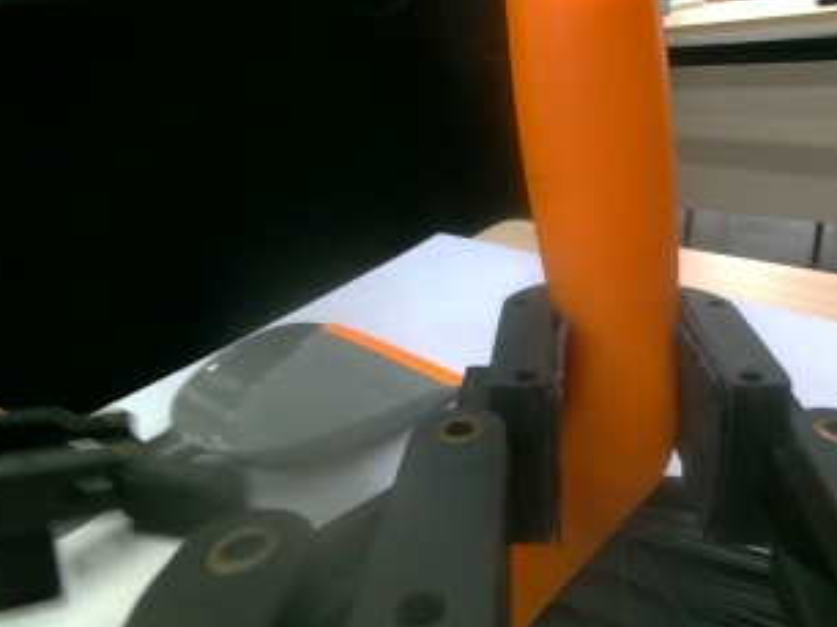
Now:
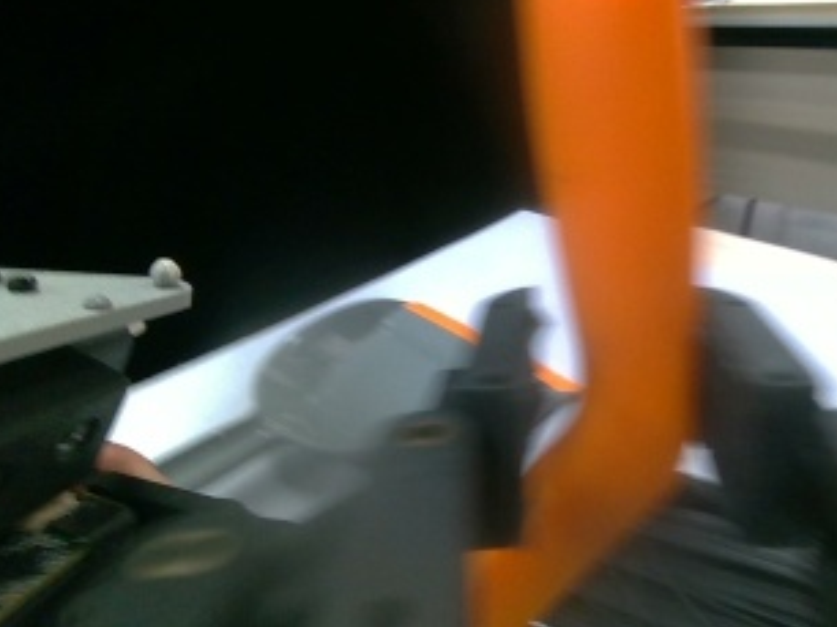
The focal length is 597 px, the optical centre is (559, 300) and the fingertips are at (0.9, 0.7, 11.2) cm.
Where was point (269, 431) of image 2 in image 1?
[185, 443]
